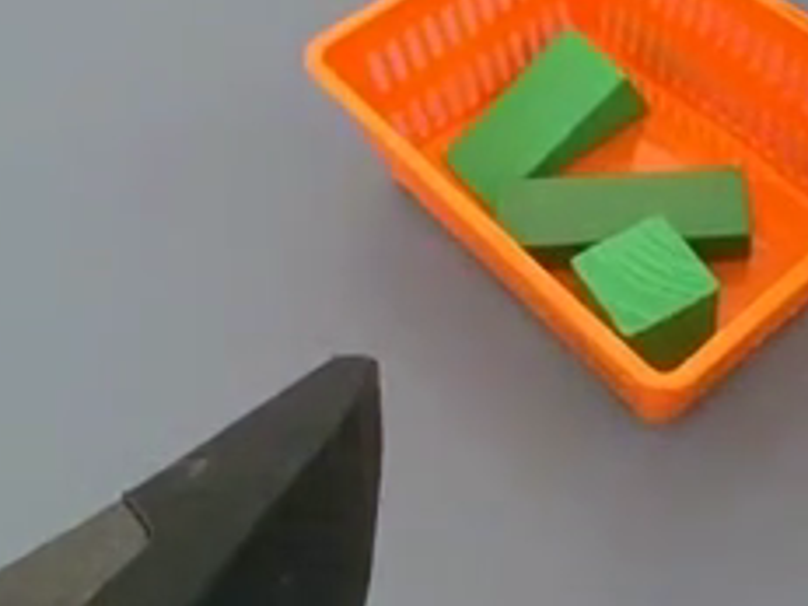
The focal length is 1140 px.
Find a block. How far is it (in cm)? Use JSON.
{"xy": [568, 103], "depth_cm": 35.6}
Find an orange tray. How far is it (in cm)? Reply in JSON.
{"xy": [778, 103], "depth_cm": 33.7}
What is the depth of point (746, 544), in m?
0.30
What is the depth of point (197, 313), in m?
0.35
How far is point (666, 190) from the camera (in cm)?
33.7
